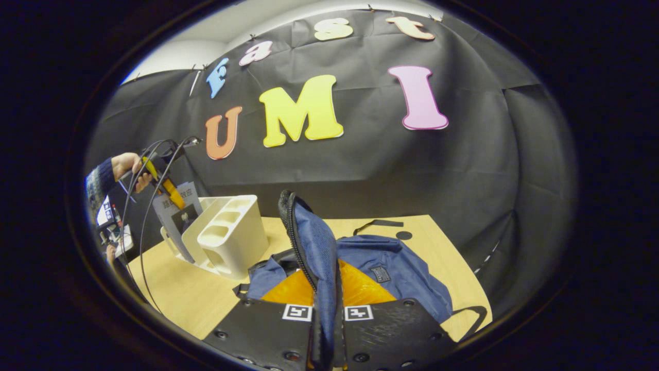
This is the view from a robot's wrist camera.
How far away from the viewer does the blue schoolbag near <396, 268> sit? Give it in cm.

approx. 31.0 centimeters

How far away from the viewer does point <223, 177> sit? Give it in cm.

approx. 77.1 centimeters

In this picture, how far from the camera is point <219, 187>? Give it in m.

approx. 0.801 meters

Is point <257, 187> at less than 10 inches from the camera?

no

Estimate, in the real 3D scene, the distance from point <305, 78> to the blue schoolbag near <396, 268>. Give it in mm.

approx. 786 millimeters

